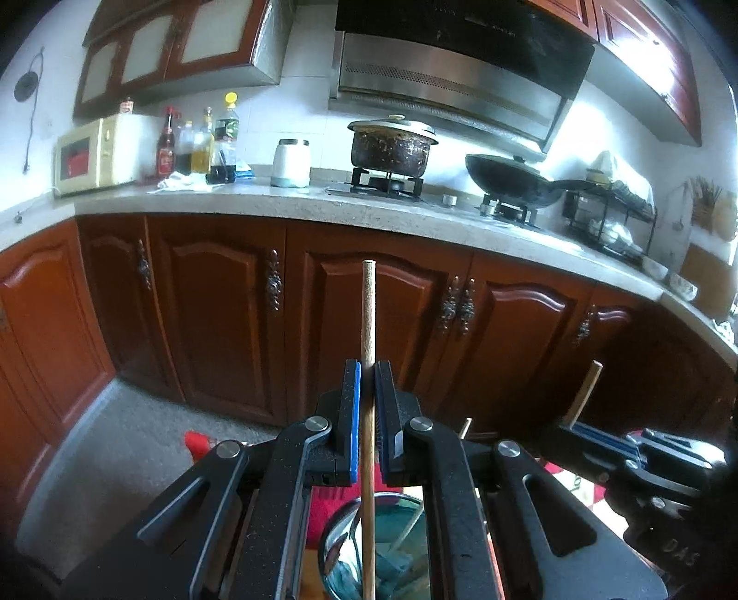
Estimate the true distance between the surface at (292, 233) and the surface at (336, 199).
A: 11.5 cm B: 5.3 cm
A: 11.5 cm
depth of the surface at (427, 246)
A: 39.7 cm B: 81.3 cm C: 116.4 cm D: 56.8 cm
D: 56.8 cm
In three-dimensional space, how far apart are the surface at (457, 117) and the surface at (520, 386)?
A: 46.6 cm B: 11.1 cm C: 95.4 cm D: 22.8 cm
C: 95.4 cm
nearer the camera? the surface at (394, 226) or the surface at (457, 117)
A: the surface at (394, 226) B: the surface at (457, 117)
A: the surface at (394, 226)
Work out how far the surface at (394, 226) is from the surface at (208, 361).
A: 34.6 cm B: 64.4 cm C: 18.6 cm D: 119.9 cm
B: 64.4 cm
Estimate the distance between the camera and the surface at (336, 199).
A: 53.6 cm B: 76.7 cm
A: 53.6 cm
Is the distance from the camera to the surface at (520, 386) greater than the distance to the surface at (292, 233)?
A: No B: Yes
B: Yes
